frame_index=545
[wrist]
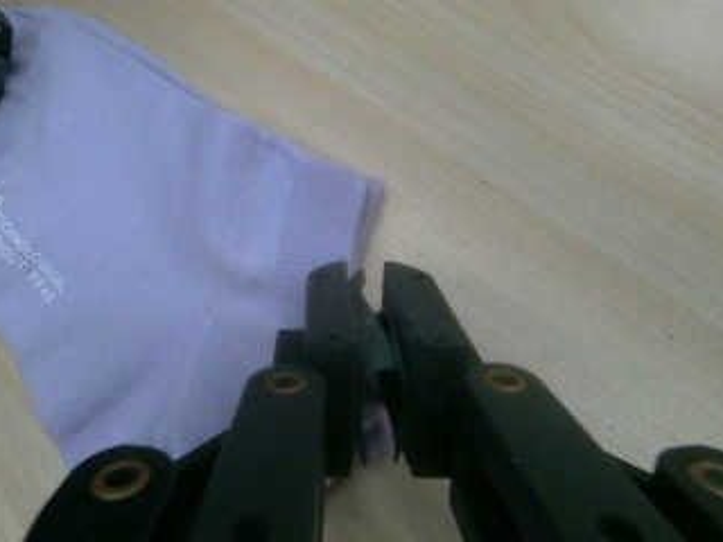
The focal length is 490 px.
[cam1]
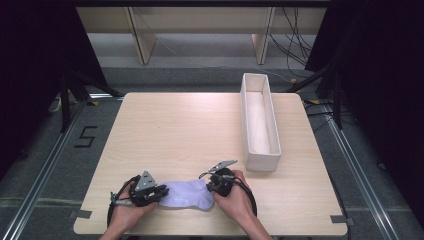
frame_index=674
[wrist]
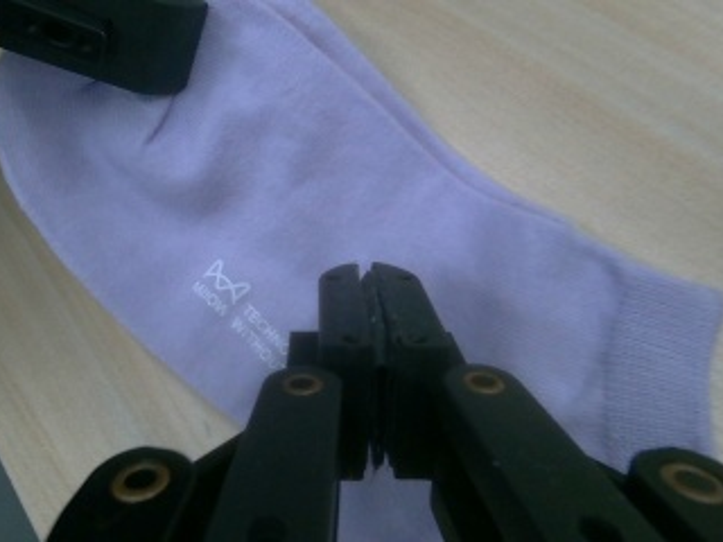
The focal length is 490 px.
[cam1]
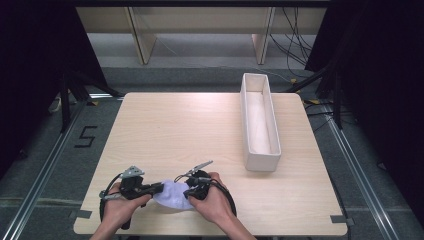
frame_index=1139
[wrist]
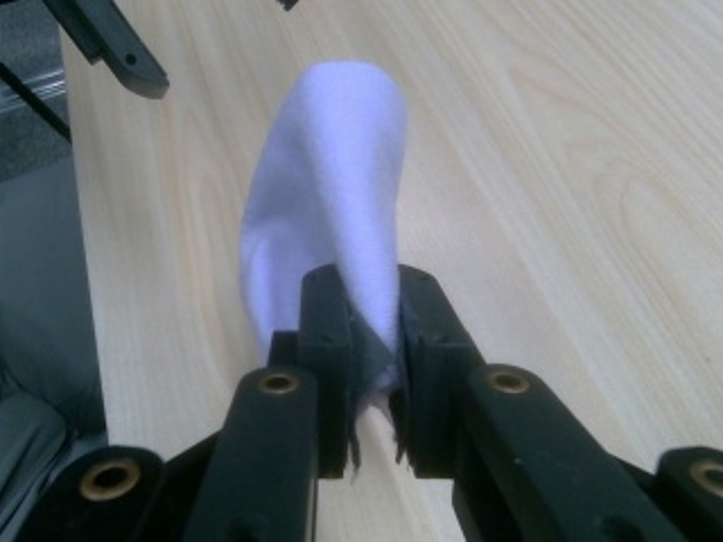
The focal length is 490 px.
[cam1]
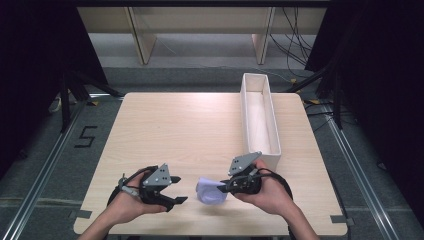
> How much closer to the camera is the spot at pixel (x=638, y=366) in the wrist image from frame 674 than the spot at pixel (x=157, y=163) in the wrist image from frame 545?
0.025 m
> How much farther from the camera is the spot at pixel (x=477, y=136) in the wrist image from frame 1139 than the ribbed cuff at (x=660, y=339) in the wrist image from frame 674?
0.144 m
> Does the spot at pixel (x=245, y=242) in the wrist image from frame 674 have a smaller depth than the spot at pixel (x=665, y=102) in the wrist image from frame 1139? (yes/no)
Yes
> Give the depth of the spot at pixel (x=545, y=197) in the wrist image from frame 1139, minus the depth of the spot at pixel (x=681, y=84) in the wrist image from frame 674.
0.112 m
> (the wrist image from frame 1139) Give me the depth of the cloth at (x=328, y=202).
About 0.095 m
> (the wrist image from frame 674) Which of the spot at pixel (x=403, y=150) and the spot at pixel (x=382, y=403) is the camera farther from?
The spot at pixel (x=403, y=150)
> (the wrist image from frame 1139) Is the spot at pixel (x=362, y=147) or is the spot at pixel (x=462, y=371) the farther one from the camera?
The spot at pixel (x=362, y=147)
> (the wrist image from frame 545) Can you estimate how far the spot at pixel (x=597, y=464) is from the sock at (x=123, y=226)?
About 0.124 m
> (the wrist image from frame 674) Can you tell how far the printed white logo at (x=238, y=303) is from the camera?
About 0.121 m
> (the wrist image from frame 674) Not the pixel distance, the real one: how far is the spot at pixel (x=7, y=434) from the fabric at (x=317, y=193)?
About 0.121 m
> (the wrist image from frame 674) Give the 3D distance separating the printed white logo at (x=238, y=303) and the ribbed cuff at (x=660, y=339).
About 0.096 m
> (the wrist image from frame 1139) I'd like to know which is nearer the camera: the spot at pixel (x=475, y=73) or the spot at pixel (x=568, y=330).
The spot at pixel (x=568, y=330)
